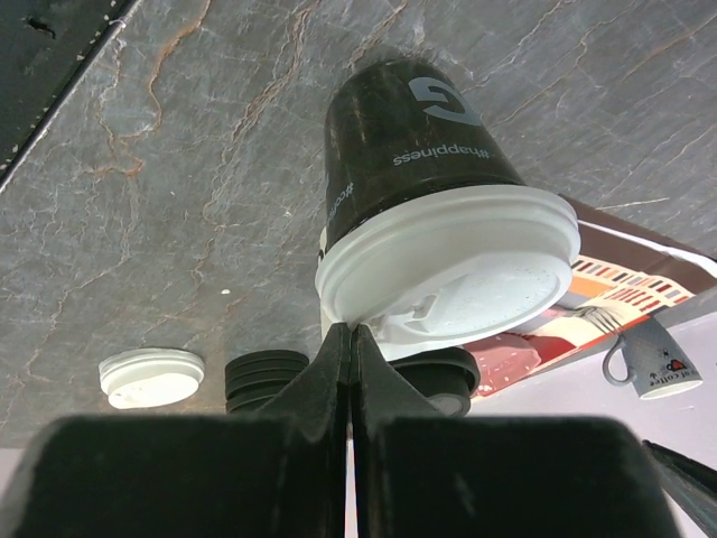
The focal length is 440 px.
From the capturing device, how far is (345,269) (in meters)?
0.14

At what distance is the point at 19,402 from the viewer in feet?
1.45

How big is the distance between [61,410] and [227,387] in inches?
8.00

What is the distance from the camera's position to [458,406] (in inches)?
8.92

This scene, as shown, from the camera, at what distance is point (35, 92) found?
17.8 cm

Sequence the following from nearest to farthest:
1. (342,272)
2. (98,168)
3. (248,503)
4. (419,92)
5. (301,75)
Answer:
(248,503) < (342,272) < (419,92) < (301,75) < (98,168)

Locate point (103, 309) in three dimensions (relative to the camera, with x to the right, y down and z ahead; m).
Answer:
(-0.188, 0.030, 0.324)

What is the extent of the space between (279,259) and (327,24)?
16.7cm

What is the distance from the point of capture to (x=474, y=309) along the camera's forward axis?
0.15 m

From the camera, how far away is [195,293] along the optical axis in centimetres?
32.6

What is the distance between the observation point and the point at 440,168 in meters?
0.14

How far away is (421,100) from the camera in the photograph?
16.6 centimetres

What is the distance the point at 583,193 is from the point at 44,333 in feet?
1.37

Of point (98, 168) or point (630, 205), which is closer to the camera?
point (98, 168)

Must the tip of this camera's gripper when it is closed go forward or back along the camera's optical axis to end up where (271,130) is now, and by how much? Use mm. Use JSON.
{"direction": "forward", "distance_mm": 67}

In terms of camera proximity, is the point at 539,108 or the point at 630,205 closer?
the point at 539,108

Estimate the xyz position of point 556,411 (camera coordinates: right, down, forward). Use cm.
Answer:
(31.9, 22.7, 69.5)

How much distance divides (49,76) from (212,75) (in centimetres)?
6.3

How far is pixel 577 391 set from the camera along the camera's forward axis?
68.3 centimetres

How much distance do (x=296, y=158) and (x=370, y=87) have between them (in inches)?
2.59

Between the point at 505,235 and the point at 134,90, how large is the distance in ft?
0.54

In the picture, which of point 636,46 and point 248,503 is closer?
point 248,503

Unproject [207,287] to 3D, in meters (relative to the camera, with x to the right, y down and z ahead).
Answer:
(-0.110, 0.013, 0.323)

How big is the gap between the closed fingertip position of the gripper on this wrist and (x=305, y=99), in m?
0.12

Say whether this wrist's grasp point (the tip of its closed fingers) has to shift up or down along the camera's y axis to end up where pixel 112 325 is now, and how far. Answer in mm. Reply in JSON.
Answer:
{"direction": "down", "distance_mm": 24}

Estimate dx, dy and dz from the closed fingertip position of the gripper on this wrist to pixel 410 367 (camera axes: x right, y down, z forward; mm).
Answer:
(28, 25, 60)

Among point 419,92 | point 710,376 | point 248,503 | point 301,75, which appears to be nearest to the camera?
point 248,503
